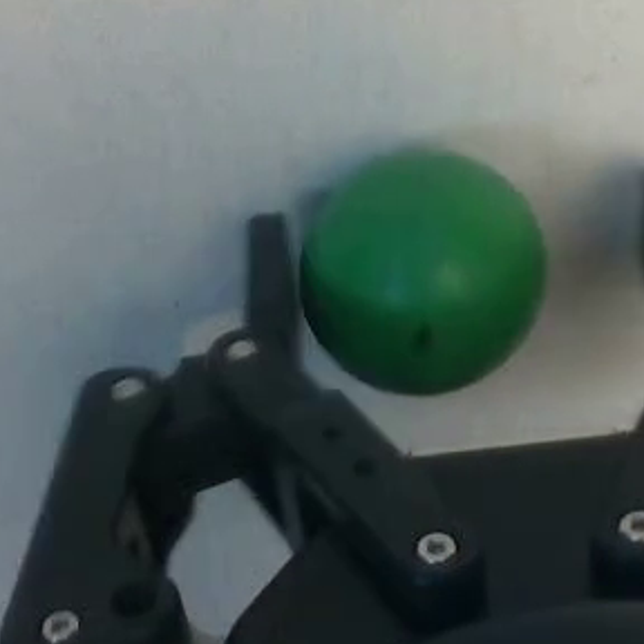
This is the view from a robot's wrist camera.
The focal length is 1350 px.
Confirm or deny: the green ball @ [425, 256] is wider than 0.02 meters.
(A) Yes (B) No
(A)
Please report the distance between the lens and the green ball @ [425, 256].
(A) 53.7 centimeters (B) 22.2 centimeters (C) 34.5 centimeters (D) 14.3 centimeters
(B)
